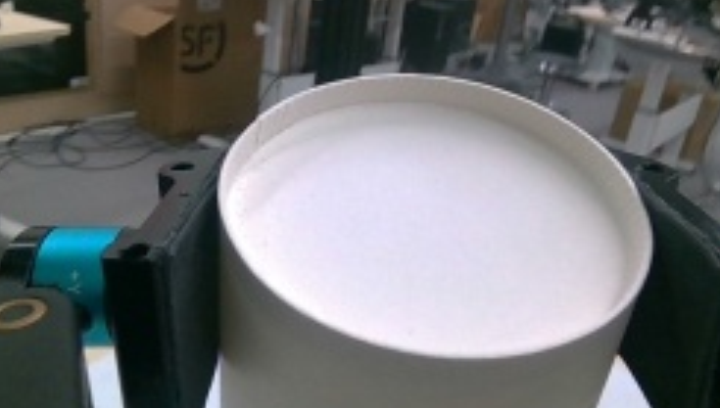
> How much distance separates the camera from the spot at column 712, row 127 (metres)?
Estimated at 3.171 metres.
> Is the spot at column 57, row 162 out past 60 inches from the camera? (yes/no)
yes
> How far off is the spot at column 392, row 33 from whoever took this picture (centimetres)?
Approximately 302.3 centimetres.
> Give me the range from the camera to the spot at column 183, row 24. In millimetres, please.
It's roughly 2459 millimetres from the lens.
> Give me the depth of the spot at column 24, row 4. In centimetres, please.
241.2 centimetres.
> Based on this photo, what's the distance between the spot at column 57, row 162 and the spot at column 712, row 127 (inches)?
Just about 118.3 inches.
